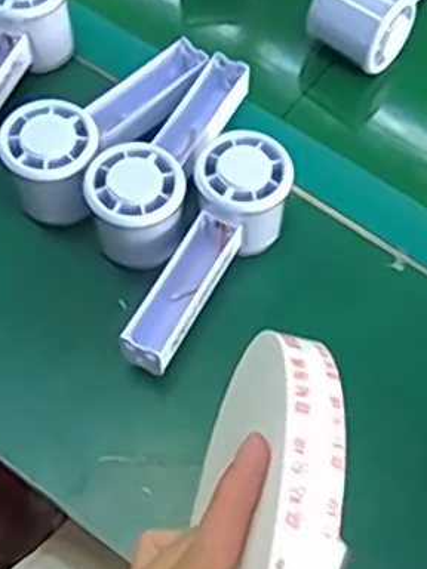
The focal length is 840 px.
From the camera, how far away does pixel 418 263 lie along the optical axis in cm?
53.9

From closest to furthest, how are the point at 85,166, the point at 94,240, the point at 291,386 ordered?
1. the point at 291,386
2. the point at 85,166
3. the point at 94,240

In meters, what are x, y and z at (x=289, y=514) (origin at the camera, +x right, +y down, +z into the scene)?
(0.022, 0.066, 0.239)

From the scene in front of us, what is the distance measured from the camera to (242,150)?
20.08 inches

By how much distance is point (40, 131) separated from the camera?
0.516m

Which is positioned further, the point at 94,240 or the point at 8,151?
the point at 94,240

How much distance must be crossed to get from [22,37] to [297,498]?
43.1 cm

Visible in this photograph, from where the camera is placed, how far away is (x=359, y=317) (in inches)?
20.76

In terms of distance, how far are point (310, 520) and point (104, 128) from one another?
1.205 ft

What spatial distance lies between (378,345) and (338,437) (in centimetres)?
27.6

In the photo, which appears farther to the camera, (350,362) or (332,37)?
(332,37)

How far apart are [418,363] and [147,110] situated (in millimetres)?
238

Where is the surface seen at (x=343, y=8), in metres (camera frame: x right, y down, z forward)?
(0.091, -0.193, 0.592)

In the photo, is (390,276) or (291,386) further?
(390,276)

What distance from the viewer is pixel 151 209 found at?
0.489m

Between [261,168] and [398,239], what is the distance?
11.6 centimetres

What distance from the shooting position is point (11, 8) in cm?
57.1

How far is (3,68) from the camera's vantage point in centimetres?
56.8

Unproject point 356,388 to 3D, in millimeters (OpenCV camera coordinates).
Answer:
(88, 65, 513)

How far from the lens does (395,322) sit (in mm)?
527

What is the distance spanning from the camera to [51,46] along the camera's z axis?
598 mm

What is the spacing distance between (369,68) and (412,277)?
0.169 m

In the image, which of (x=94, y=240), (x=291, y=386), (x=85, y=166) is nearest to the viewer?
(x=291, y=386)
